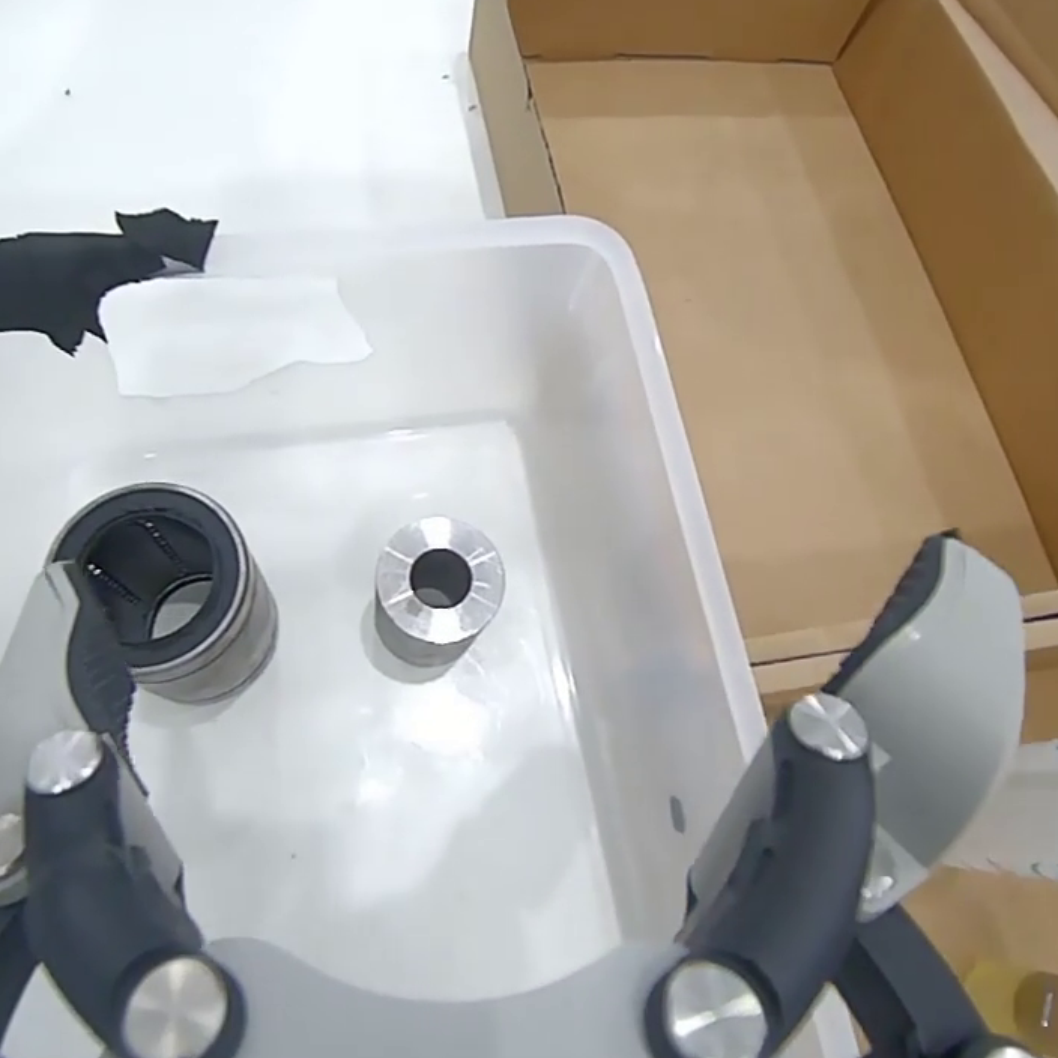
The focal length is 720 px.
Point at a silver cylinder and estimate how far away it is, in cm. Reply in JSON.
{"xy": [438, 570], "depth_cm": 21.9}
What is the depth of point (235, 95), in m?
0.332
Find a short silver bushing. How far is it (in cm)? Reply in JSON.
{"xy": [172, 570], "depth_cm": 21.4}
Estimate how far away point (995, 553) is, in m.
0.292
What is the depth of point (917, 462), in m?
0.302
